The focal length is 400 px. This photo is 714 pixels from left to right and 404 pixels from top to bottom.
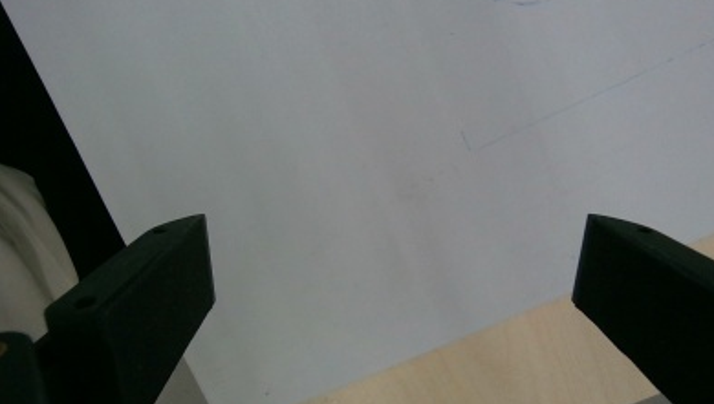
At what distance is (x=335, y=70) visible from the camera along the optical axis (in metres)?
0.298

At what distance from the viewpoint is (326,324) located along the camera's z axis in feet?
1.032

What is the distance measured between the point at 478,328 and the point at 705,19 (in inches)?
11.27

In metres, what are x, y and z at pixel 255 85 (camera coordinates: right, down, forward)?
(-0.076, -0.088, 0.298)

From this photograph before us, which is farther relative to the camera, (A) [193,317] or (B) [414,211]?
(B) [414,211]

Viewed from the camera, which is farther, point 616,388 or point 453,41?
point 616,388

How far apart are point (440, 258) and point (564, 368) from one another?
0.492 ft

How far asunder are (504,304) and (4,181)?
1.669 ft

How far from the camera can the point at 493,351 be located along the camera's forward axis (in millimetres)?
334

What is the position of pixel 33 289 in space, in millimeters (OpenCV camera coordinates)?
(-318, 87, 384)

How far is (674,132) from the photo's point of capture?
0.304 m

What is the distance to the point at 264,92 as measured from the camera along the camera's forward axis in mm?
299

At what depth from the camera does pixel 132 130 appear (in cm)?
30.0

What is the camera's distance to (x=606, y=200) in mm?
308

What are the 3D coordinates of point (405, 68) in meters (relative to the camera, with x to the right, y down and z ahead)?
(0.036, -0.100, 0.298)

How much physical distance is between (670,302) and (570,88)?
0.272 m

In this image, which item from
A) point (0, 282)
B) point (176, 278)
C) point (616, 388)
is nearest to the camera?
point (176, 278)

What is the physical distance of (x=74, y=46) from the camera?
0.295 m

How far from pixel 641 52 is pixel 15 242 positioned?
23.16 inches

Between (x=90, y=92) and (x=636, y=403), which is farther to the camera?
(x=636, y=403)

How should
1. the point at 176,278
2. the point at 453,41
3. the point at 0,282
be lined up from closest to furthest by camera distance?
1. the point at 176,278
2. the point at 453,41
3. the point at 0,282

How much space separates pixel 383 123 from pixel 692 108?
0.235 m

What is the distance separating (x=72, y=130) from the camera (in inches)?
11.80
